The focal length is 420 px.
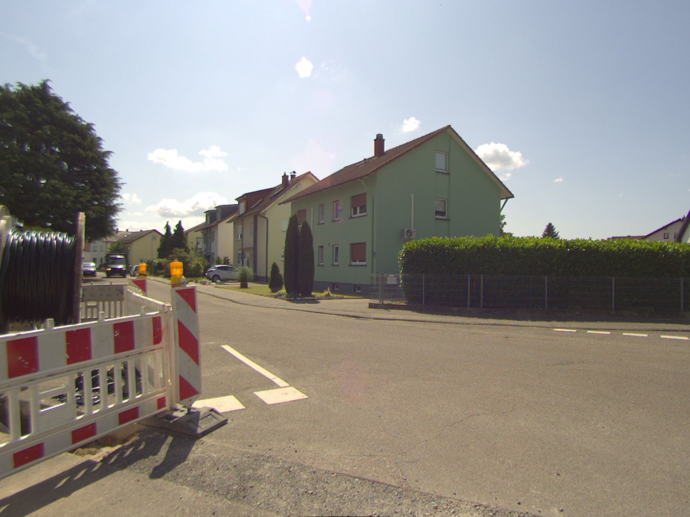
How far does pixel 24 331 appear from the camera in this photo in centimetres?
902

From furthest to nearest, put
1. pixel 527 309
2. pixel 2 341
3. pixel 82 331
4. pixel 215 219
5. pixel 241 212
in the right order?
pixel 215 219 > pixel 241 212 > pixel 527 309 > pixel 82 331 > pixel 2 341

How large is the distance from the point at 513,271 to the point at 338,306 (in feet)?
19.9

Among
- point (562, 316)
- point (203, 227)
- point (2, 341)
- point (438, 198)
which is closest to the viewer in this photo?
point (2, 341)

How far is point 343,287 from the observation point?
26066 millimetres

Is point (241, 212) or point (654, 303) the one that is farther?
point (241, 212)

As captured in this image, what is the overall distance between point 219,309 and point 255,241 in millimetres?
28685

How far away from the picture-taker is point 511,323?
11223 millimetres

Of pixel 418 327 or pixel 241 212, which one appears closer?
pixel 418 327

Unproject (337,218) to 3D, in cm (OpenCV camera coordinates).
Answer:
(-46, -243, 2662)

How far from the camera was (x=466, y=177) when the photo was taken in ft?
88.2

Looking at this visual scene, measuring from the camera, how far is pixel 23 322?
923 cm

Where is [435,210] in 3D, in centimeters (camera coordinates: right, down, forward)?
(560, -289, 2623)

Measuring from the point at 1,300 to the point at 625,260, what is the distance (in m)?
16.7

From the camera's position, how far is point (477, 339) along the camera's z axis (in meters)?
8.31

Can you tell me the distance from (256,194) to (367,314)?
35.5m

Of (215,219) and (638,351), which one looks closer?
(638,351)

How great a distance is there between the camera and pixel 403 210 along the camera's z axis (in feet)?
79.5

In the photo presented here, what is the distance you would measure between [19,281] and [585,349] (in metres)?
9.78

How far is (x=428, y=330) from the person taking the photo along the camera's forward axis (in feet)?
31.0

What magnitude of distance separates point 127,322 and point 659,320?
13.9 metres

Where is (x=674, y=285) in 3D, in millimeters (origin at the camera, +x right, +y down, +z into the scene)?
(11023, 885, 14129)

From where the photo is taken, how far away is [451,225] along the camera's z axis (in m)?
26.2
